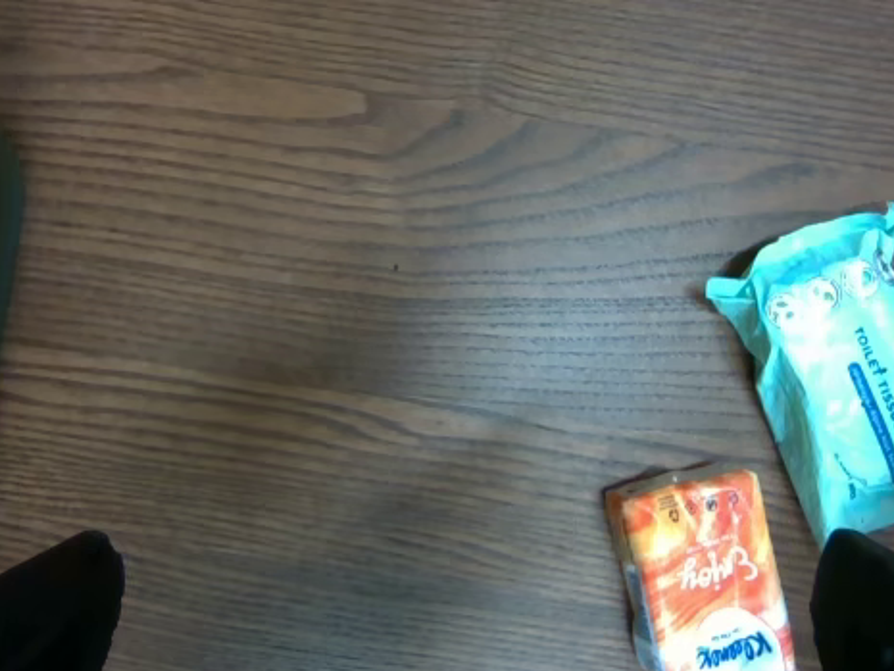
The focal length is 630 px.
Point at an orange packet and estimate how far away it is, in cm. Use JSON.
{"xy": [687, 516], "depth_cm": 22.8}
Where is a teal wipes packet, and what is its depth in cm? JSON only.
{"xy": [887, 443], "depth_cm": 22.7}
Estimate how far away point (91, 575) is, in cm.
8.0
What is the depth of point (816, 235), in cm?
24.7
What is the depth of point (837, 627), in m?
0.088
